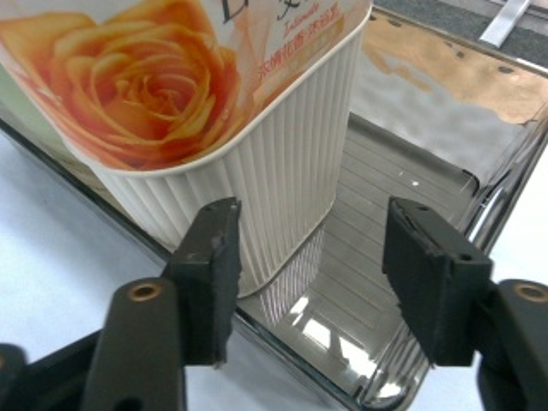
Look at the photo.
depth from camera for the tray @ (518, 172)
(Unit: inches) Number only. 5.3
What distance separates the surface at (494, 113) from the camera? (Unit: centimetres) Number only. 17.9
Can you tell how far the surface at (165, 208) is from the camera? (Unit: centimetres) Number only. 8.7
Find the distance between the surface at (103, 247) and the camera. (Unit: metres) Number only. 0.206
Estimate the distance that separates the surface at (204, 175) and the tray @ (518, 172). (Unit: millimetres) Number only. 116
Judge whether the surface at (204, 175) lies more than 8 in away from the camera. no
